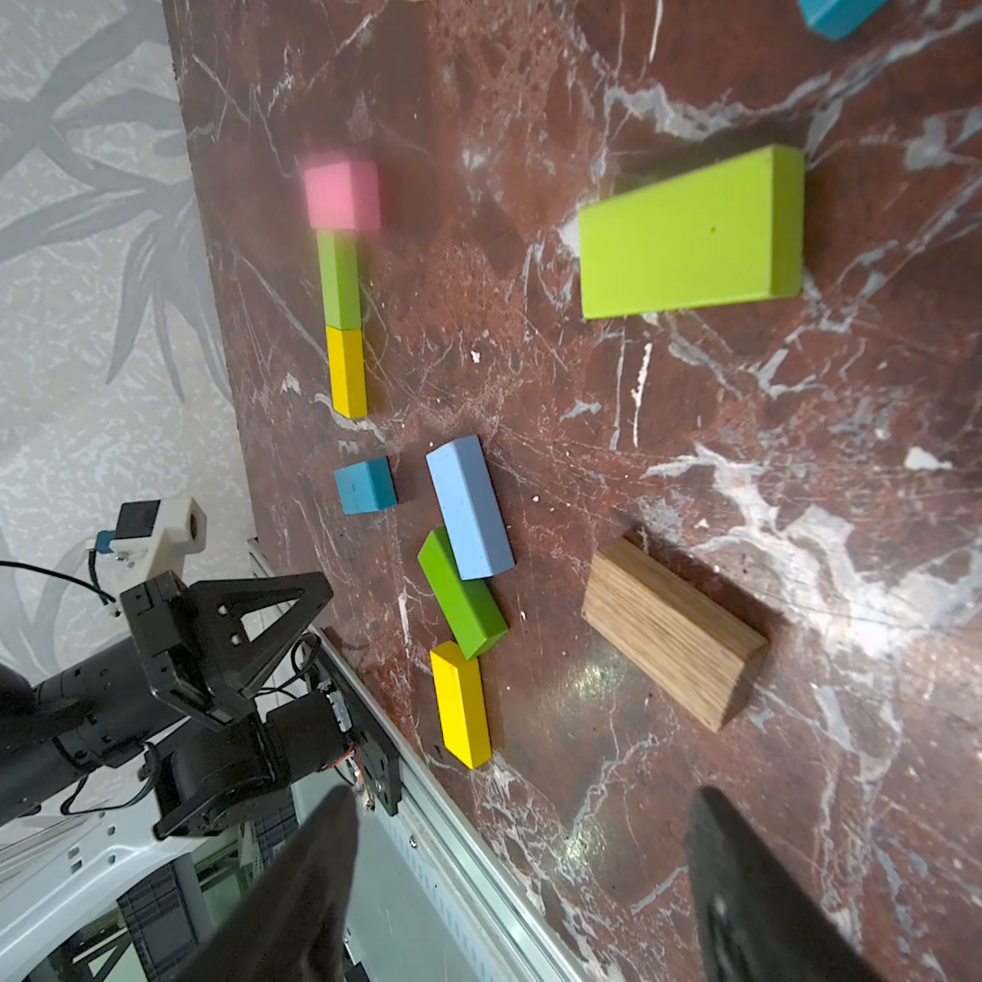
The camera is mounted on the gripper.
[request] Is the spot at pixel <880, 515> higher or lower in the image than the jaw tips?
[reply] higher
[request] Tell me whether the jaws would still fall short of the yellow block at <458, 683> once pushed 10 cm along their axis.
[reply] yes
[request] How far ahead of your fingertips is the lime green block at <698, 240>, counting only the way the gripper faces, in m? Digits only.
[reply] 0.087
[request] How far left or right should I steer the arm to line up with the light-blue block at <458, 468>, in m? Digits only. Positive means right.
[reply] -0.030
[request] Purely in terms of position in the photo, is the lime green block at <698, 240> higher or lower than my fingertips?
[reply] higher
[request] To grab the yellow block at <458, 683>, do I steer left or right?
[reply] left
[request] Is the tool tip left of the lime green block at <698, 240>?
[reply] yes
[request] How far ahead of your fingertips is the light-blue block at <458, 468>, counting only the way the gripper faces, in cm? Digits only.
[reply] 16.7
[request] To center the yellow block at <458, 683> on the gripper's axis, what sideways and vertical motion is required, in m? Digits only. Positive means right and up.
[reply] -0.036, -0.135
